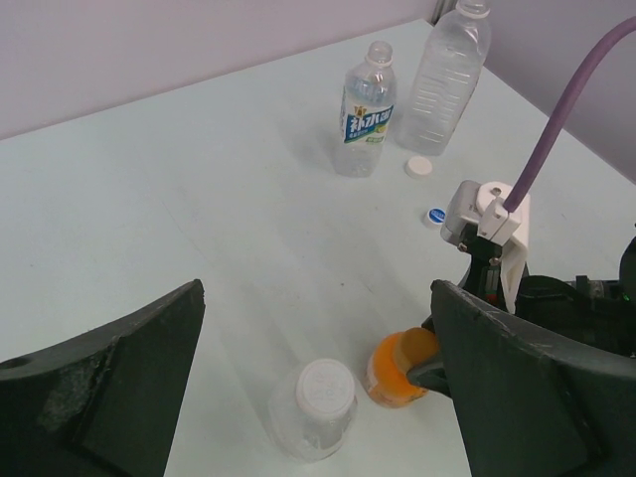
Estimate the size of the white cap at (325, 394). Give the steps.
Real size ≈ 4.1 cm
Edges: (325, 359), (325, 419)
Size in the image = 419 - 359 = 60 px
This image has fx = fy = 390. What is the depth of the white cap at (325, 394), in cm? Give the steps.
Depth = focal length · real size / size in the image = 390 · 4.1 / 60 = 26.6 cm
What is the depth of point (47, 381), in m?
0.064
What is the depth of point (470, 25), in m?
0.480
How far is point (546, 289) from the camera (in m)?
0.261
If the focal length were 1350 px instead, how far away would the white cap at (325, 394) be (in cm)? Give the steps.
Depth = focal length · real size / size in the image = 1350 · 4.1 / 60 = 92.2 cm
